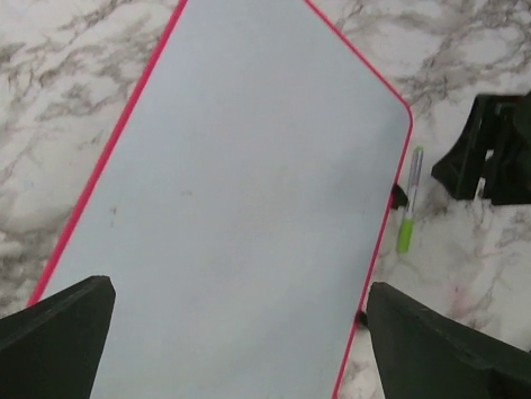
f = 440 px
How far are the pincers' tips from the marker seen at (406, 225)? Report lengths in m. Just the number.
0.416
